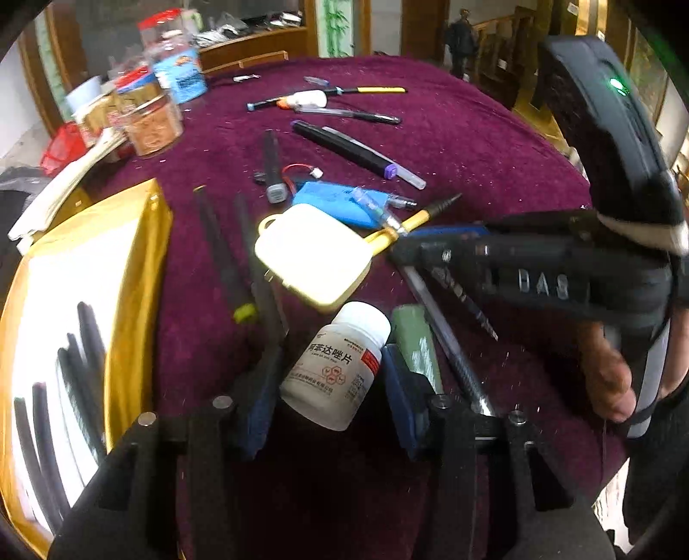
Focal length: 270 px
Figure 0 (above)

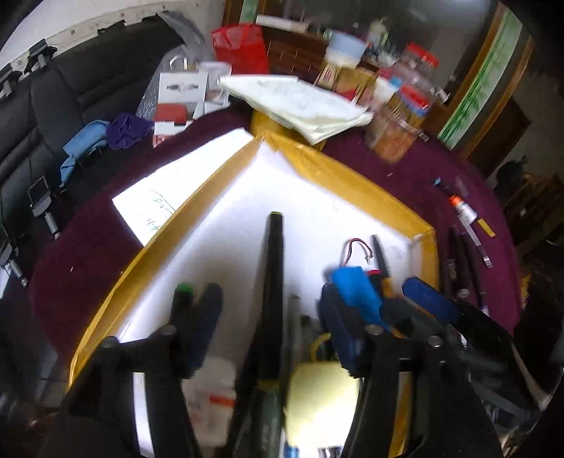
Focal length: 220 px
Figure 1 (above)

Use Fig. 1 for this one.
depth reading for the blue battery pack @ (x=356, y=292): 154 mm.
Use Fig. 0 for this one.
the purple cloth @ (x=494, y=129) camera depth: 294 mm.
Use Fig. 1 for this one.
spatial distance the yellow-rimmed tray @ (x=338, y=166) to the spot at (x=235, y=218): 117 mm.
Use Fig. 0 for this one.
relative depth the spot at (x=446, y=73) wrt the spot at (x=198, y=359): 324 mm.
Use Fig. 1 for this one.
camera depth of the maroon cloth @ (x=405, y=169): 335 mm.
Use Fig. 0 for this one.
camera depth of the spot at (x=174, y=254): 183 mm.
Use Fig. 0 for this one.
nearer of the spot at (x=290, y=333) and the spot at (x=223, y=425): The spot at (x=223, y=425).
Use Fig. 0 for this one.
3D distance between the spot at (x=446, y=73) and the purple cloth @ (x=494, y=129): 339 mm.
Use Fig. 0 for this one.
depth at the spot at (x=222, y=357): 140 mm.
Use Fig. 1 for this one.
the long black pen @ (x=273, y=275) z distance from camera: 151 mm.
